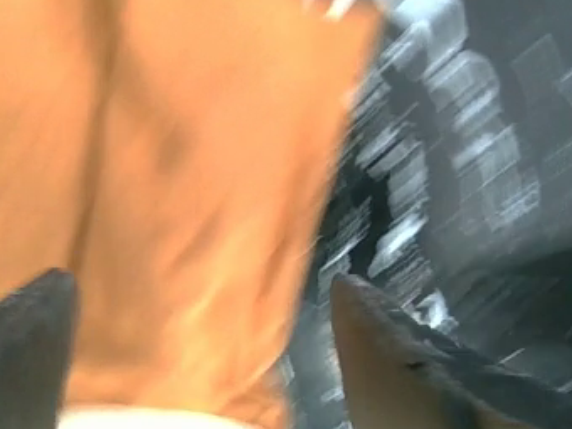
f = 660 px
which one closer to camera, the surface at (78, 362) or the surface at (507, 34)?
The surface at (78, 362)
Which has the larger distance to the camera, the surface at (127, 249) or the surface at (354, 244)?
The surface at (354, 244)
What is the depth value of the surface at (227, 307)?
237 mm
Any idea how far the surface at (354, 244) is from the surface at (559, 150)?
129 mm
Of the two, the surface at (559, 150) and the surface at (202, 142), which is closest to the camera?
The surface at (202, 142)
